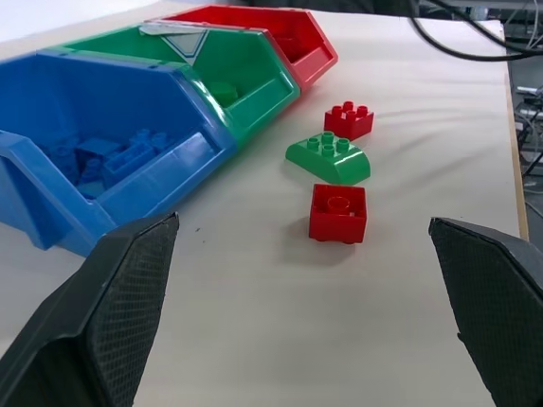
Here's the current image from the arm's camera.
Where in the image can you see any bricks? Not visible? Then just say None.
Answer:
column 337, row 213
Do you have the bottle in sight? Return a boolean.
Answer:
false
